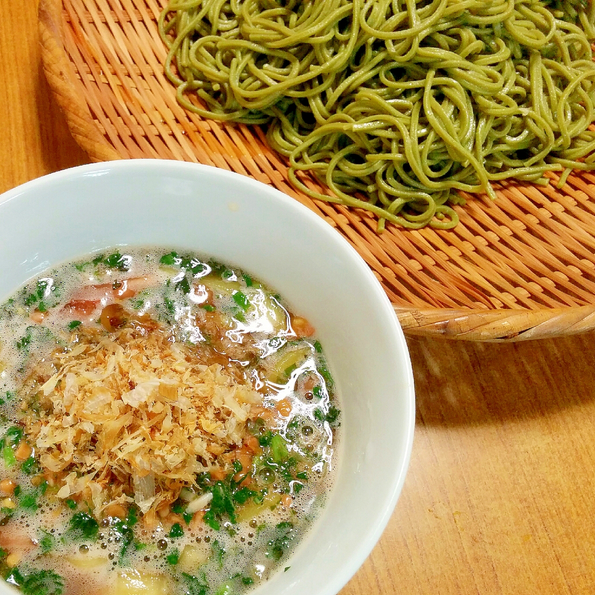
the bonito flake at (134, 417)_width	6 centimeters.
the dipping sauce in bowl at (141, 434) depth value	19 centimeters.
